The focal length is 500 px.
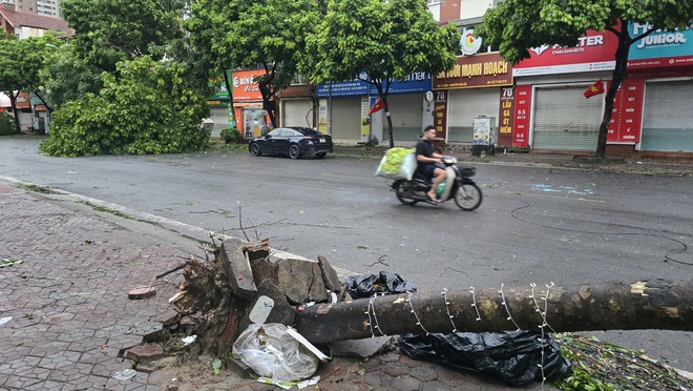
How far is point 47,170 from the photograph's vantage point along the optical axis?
17.6 meters

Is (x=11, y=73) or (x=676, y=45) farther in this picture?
(x=11, y=73)

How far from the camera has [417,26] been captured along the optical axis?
22.2m

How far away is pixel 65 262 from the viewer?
6.00 meters

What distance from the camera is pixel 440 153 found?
10.2m

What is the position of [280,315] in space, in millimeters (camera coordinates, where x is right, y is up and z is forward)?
(-460, -842, 3537)

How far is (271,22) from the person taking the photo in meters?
25.6

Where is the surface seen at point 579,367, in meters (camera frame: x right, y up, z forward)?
(1.59, -1.17, 3.44)

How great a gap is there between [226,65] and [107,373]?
25.9 metres

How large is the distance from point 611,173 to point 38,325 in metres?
16.0

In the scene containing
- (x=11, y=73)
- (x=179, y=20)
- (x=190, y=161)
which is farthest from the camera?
(x=11, y=73)

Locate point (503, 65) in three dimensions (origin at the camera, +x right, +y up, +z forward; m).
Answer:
(7.38, 6.10, 23.73)

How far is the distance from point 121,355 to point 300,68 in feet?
75.7

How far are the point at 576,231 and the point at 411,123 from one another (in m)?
21.1

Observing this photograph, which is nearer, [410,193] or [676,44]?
[410,193]

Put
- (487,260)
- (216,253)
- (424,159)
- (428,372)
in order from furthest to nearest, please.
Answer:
(424,159) > (487,260) > (216,253) > (428,372)

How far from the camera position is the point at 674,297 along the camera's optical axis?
7.83 feet

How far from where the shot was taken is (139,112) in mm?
26125

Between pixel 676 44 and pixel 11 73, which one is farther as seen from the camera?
pixel 11 73

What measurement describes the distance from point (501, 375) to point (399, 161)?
7.19 metres

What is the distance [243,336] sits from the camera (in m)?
3.47

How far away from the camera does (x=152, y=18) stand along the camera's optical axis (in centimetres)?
3234

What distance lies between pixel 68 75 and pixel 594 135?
34.9 m
